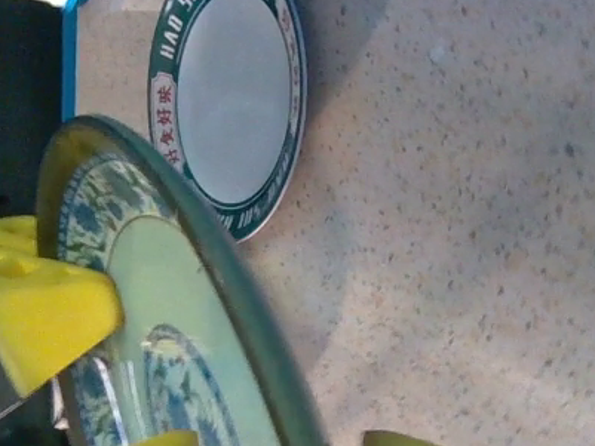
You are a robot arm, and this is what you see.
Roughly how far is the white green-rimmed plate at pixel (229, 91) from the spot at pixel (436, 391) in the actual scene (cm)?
21.9 centimetres
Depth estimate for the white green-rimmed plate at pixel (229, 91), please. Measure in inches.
14.5 inches
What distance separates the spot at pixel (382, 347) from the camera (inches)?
11.4 inches
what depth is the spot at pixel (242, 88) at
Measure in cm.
35.8 centimetres
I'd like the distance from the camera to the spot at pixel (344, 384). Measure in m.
0.312 metres
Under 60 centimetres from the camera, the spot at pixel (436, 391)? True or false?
True
